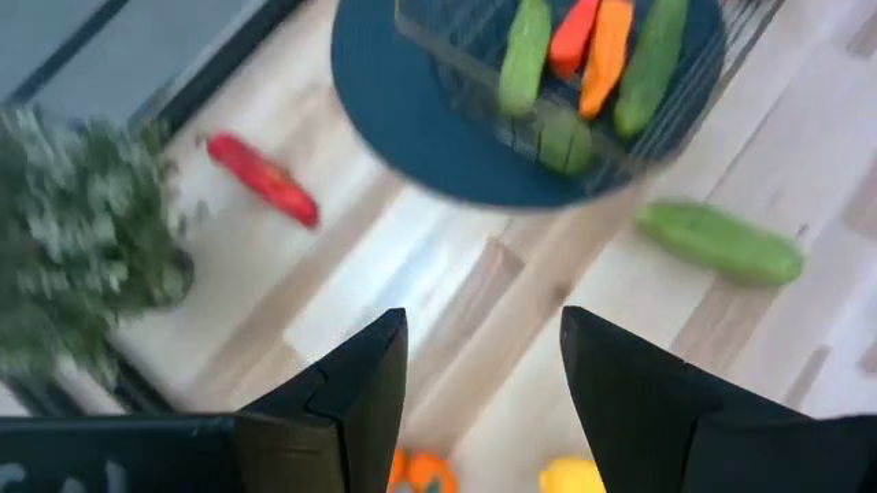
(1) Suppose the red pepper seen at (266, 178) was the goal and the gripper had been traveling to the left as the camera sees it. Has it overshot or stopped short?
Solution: stopped short
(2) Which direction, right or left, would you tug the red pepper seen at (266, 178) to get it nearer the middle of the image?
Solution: right
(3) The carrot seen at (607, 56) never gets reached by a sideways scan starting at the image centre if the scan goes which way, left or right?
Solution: left
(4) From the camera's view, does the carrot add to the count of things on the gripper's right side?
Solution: yes
